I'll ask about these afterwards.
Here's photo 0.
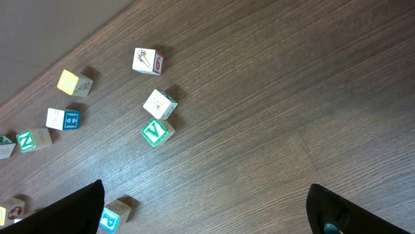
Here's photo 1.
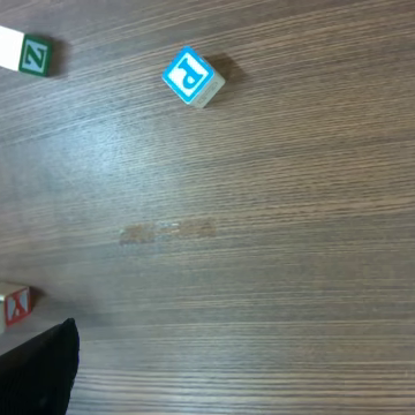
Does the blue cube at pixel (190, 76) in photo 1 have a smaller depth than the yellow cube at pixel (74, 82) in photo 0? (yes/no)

Yes.

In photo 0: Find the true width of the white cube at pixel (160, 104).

3.7 cm.

